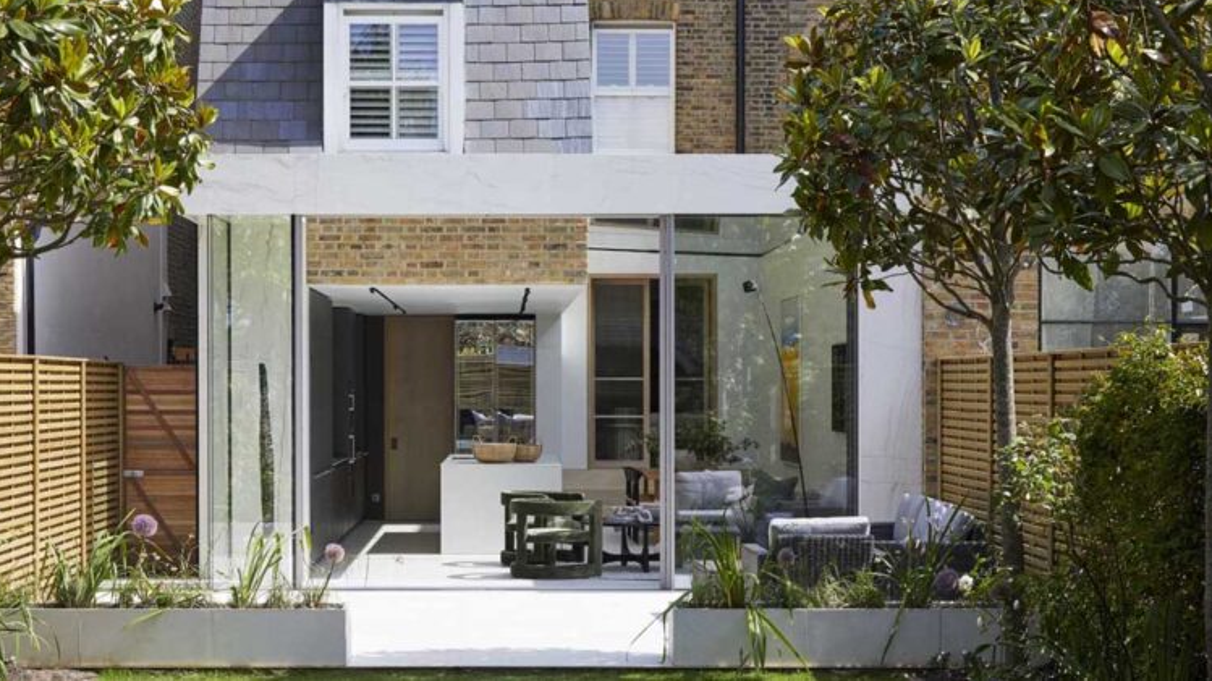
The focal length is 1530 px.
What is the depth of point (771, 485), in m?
11.898
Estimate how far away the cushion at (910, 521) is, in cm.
1168.4
